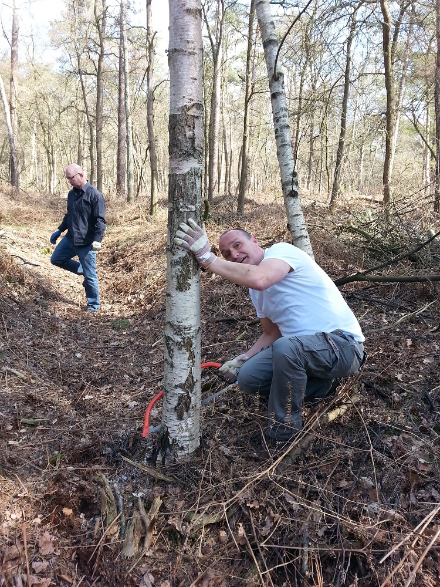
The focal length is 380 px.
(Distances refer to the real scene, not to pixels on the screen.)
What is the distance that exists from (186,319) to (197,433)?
2.65 feet

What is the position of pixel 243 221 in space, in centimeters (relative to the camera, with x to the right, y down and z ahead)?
(50, -152, 798)

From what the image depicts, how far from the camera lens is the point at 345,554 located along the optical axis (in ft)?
6.27

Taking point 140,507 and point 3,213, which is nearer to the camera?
point 140,507

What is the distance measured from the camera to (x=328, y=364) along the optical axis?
2545mm

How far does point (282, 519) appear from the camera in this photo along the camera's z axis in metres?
2.05

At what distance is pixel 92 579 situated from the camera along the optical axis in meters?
1.88

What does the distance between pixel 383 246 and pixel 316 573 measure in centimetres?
447

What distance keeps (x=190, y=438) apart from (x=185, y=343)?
0.66 meters

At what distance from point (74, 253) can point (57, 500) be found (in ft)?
14.0

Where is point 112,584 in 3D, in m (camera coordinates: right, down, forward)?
(-0.53, 1.44, 1.86)

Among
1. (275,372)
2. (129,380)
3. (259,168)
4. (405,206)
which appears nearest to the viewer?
(275,372)

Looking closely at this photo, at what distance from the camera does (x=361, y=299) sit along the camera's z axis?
4.51 metres

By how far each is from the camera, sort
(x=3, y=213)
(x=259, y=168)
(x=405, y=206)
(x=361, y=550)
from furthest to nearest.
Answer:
(x=259, y=168) > (x=3, y=213) > (x=405, y=206) > (x=361, y=550)

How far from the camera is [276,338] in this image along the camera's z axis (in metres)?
3.04

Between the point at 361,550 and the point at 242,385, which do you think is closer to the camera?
the point at 361,550

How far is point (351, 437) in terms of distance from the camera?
8.43 feet

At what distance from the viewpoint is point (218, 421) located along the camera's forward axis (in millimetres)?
2918

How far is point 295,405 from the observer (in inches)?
98.9

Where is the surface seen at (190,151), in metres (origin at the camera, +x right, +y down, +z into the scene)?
(-0.17, -0.81, 2.15)

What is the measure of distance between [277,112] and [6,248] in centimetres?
472

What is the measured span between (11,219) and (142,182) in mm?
9773

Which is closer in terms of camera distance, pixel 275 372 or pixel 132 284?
pixel 275 372
